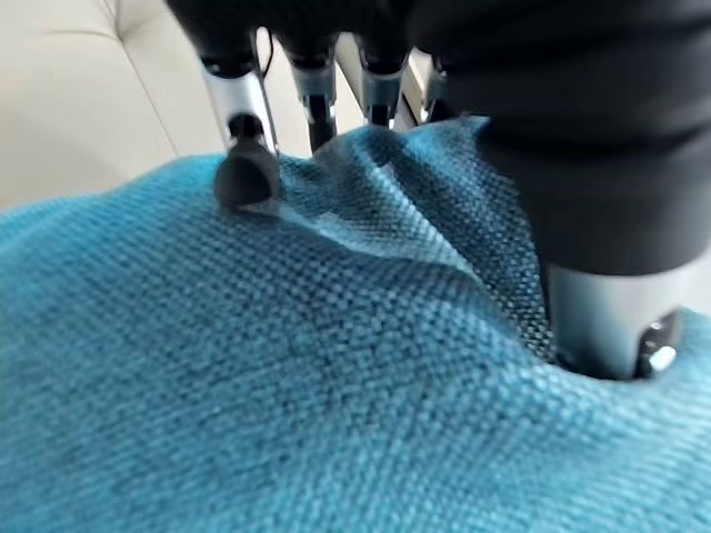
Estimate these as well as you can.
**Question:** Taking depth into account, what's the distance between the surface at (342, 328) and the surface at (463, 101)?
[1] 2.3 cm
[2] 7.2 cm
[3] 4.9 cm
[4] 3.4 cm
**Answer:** 3

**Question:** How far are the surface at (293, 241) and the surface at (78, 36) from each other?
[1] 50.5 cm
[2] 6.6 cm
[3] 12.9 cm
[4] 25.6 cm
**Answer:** 1

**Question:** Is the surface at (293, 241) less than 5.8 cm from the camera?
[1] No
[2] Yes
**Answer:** 1

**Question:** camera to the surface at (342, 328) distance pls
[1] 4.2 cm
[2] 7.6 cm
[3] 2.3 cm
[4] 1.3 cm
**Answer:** 2

